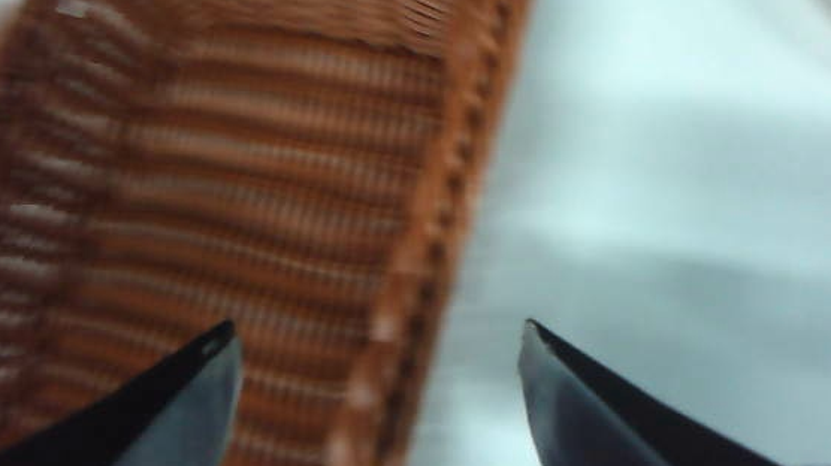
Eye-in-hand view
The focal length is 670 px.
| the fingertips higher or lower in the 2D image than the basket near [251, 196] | Lower. |
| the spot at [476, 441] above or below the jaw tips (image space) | Below. |
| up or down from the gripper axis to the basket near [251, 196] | Down. |
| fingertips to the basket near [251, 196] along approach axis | 0.157m. |
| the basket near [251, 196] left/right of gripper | Left. |
